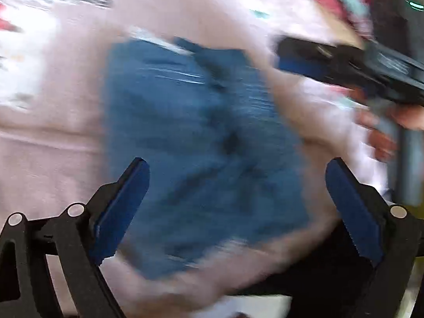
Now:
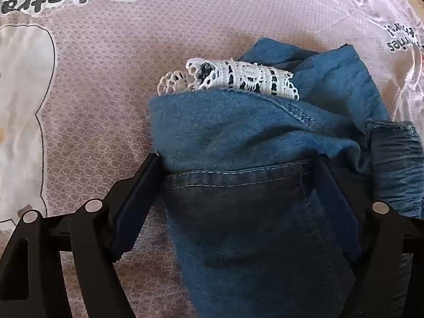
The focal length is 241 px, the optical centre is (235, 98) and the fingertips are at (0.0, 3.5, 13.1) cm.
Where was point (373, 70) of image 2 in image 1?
[265, 74]
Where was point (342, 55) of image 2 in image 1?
[233, 55]
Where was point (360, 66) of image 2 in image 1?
[248, 68]
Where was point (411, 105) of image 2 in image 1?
[301, 103]
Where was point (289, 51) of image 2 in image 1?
[198, 49]
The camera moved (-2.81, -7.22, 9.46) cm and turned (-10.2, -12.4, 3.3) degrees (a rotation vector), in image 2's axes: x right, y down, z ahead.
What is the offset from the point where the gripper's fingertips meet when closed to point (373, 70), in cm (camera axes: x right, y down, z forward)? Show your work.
In image 1: (265, 74)
Lens distortion: too large to triangulate
Depth ≈ 24.4 cm
Right of the camera ≈ 15.8 cm
Down from the camera ≈ -3.1 cm
Offset = (right, down, depth) - fingertips = (15.8, -3.1, 24.4) - (0.0, 3.5, 13.1) = (15.8, -6.6, 11.3) cm
Between the fingers? no
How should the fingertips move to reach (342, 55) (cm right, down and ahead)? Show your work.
In image 1: (233, 55)
Lens distortion: too large to triangulate
Depth ≈ 18.2 cm
Right of the camera ≈ 8.7 cm
Down from the camera ≈ -3.5 cm
Offset = (right, down, depth) - fingertips = (8.7, -3.5, 18.2) - (0.0, 3.5, 13.1) = (8.7, -7.0, 5.1) cm
Between the fingers? no
